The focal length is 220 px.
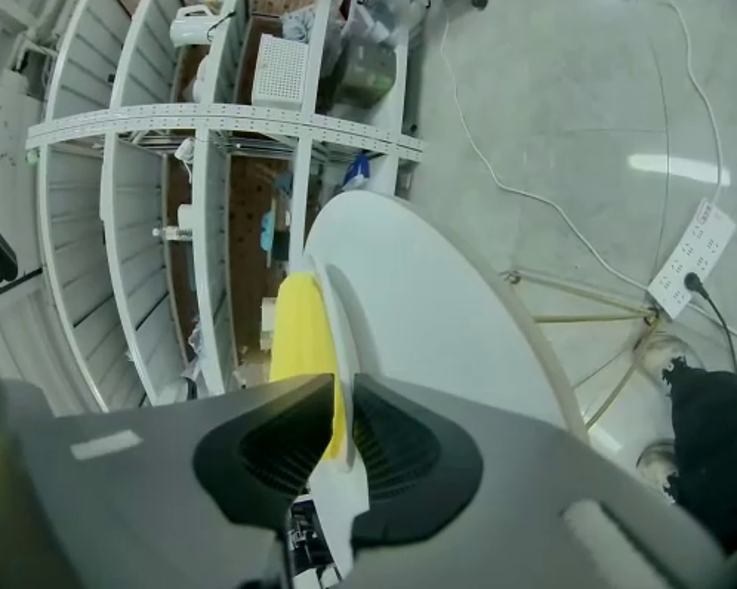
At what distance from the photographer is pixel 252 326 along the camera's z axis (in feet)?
5.185

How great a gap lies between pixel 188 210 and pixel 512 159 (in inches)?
46.41

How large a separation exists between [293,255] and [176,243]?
3.119 feet

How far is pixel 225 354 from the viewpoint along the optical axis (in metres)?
1.200

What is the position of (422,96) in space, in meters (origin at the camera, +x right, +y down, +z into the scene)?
(0.293, -0.958, 0.852)

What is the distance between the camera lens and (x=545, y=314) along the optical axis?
1.852ft

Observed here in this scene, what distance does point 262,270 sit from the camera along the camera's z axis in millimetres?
1453

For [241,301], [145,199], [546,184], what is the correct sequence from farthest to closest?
[241,301], [145,199], [546,184]

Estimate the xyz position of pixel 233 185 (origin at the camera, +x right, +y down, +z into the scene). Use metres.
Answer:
(-0.841, -0.668, 1.143)

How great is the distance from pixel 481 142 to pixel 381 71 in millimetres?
571

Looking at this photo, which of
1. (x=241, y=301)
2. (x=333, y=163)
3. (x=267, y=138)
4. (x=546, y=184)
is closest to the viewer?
(x=546, y=184)

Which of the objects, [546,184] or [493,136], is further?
[493,136]

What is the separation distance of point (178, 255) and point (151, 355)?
0.670 meters

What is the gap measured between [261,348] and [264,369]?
0.394ft

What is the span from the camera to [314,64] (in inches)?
23.85

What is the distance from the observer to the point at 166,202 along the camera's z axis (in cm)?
97.5

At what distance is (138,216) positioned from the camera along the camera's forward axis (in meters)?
0.741

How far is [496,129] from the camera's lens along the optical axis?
58.5cm

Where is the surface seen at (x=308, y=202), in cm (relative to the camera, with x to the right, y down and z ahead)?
(-40.1, -62.4, 139.3)

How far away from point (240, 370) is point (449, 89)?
1.672 meters

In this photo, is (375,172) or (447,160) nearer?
(447,160)

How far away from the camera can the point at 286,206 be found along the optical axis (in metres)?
0.962

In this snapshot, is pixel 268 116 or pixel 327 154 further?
pixel 327 154
